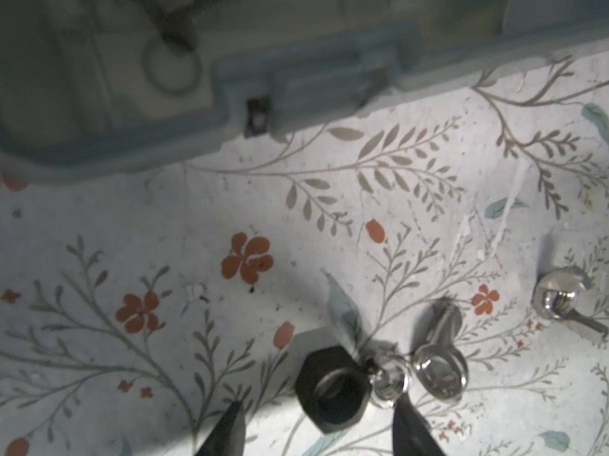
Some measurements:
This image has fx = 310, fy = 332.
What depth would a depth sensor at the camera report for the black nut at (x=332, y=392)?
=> roughly 10.2 centimeters
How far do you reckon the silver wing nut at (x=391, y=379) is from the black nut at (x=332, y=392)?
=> roughly 2.7 centimeters
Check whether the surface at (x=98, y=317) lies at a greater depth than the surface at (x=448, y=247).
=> no
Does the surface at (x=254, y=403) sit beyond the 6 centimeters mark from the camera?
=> yes
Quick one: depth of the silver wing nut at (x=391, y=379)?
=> roughly 11.5 centimeters
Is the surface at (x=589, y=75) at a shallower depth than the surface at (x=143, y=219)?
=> no
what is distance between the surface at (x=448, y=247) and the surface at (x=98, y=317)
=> roughly 12.6 centimeters
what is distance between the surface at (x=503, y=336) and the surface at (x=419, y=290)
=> roughly 5.3 centimeters
